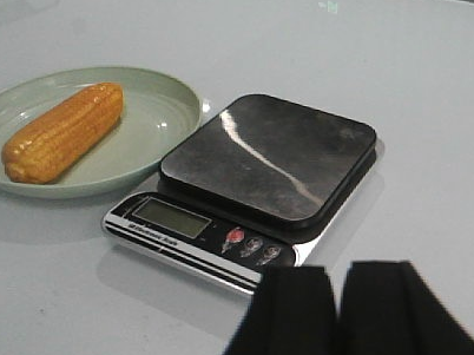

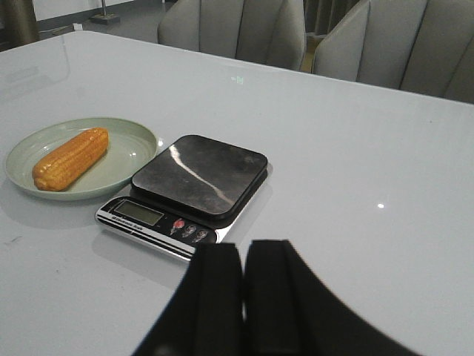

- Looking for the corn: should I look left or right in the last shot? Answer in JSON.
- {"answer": "left"}
